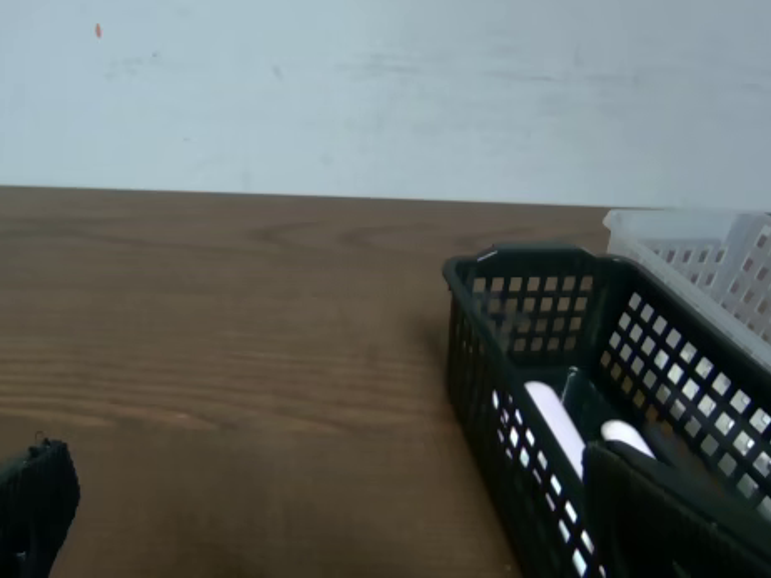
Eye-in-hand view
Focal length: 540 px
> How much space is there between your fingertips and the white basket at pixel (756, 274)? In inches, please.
It measures 16.9 in.
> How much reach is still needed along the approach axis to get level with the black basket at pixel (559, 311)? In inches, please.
About 9.5 in.
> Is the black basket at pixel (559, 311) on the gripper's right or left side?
Right, judging by the image.
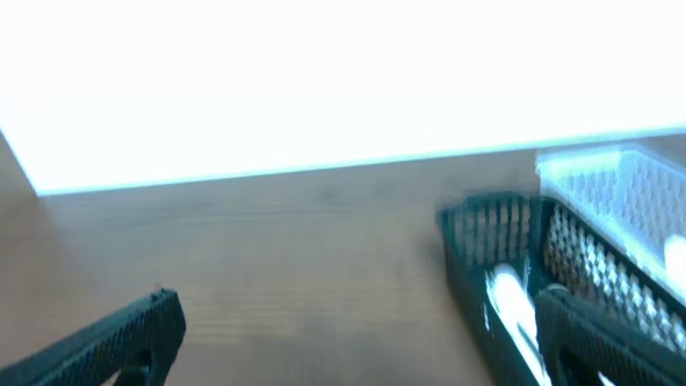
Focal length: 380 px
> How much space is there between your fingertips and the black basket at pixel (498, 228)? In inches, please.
It measures 13.0 in.
